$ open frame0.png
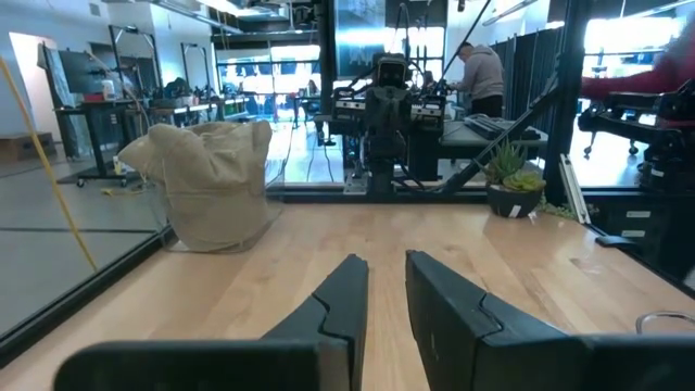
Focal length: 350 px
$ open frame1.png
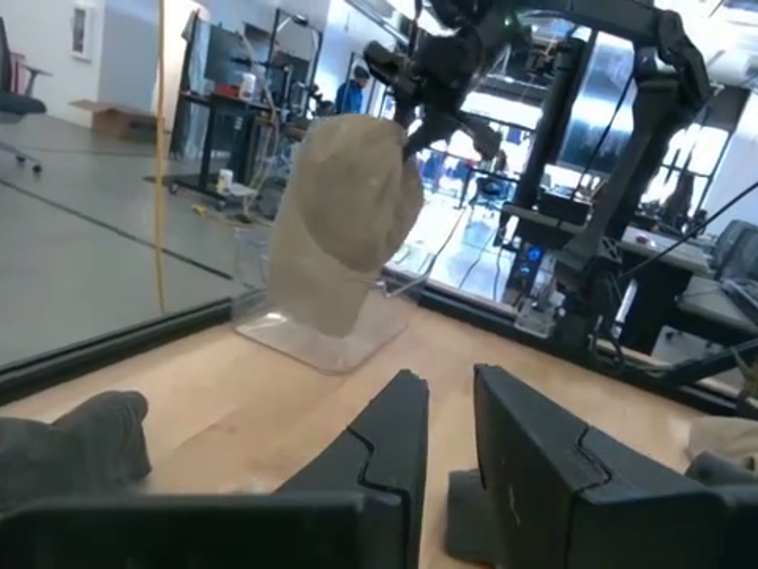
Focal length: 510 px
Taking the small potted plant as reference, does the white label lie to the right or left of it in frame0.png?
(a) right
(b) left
a
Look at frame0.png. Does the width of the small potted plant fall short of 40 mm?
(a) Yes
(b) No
b
